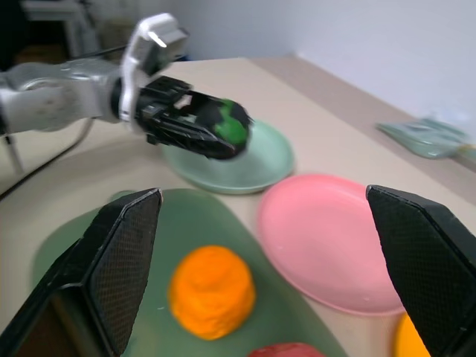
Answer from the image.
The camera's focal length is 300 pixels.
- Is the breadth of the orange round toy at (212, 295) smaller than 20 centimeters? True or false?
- true
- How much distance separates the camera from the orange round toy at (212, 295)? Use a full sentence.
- The depth of the orange round toy at (212, 295) is 22 centimeters.
